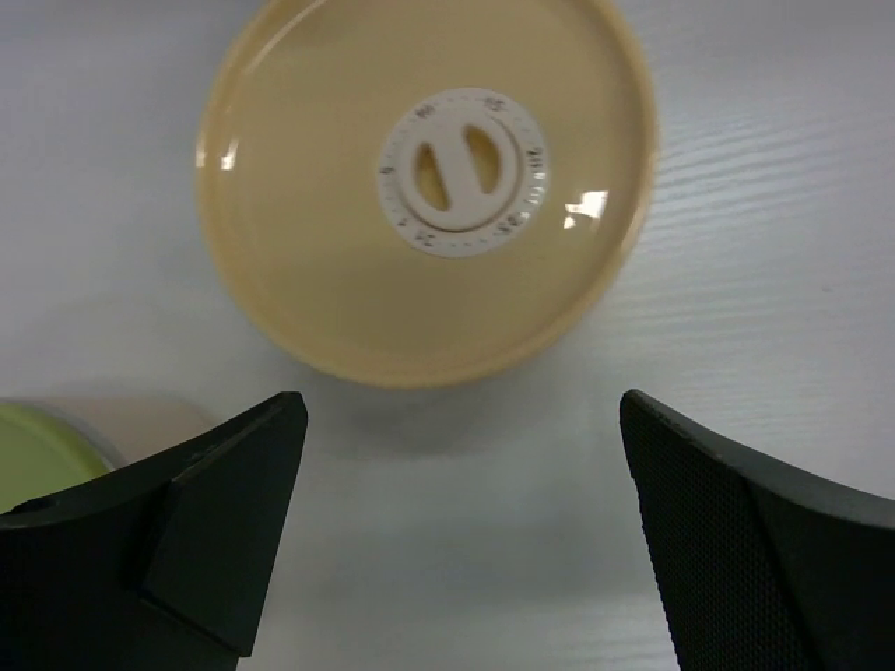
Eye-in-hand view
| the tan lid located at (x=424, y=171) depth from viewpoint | 135 mm |
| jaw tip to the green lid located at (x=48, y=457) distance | 110 mm |
